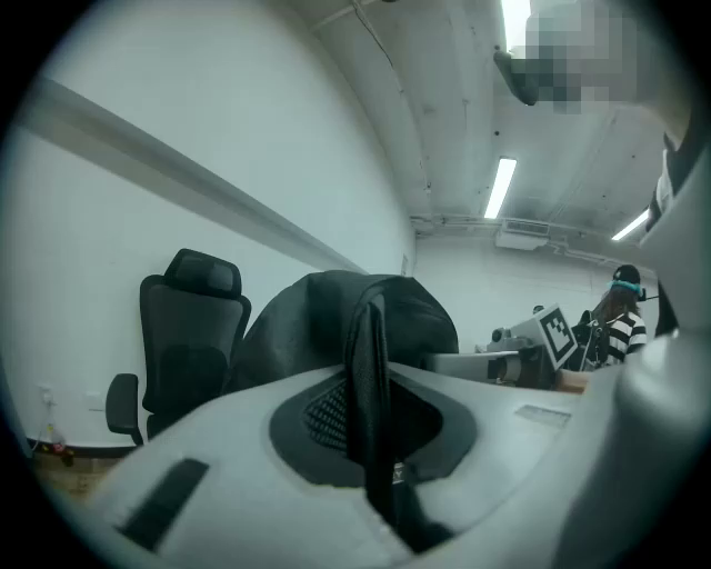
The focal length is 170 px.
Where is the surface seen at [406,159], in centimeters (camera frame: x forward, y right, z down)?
(230.8, 78.5, -201.5)

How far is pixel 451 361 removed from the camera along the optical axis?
143 mm

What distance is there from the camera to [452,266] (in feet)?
13.389

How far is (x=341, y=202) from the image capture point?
1.400 m

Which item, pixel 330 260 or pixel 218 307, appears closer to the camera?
pixel 218 307

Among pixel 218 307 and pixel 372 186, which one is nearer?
pixel 218 307

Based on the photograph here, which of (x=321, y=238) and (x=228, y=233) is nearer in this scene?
(x=228, y=233)

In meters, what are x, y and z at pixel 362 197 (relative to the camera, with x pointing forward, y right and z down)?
(1.734, 0.055, -0.952)

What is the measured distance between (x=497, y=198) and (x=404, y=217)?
1.861 meters

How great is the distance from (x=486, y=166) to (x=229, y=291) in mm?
3637

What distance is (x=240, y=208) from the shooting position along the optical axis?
0.801 metres

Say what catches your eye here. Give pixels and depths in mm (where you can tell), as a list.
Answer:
- chair (190, 335)
- bag (334, 327)
- black strap (371, 399): 86 mm

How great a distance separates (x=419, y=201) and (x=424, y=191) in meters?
0.347

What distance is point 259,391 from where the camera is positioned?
0.069 m

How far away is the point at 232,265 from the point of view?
0.739 meters

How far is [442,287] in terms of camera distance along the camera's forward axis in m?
4.055

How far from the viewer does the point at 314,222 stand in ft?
3.699

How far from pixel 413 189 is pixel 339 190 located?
227.2 cm
